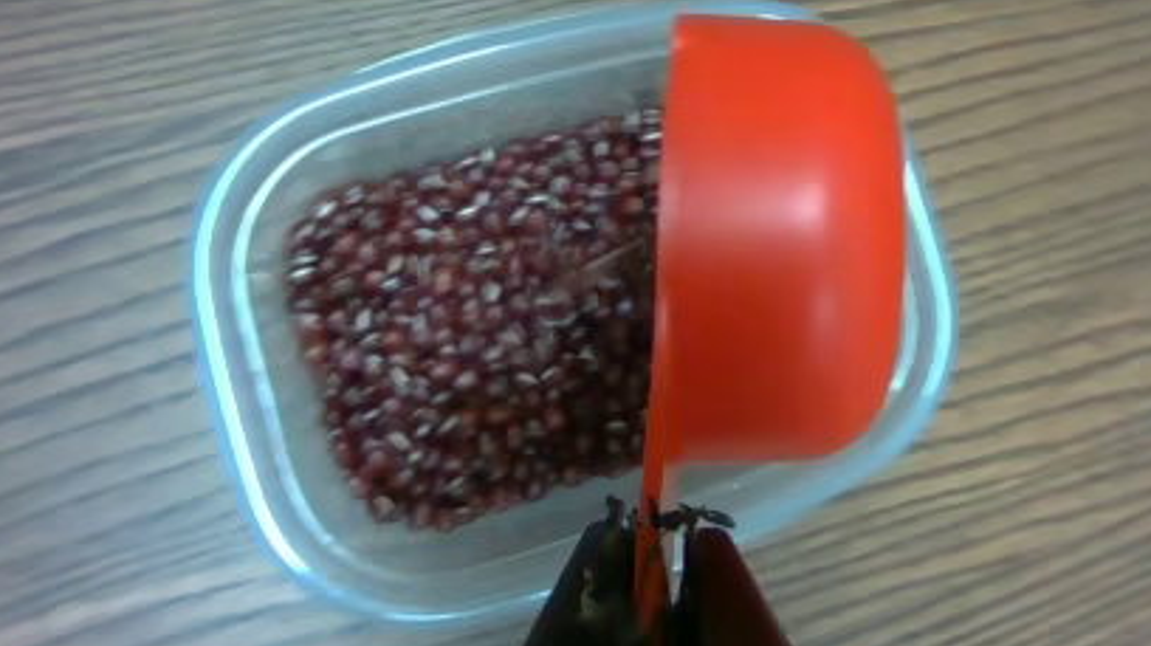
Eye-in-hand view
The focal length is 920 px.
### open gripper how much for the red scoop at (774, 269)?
Roughly 2.9 centimetres.

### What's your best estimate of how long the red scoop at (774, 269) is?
Roughly 5.5 centimetres.

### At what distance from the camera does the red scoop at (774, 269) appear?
Roughly 10.0 centimetres.

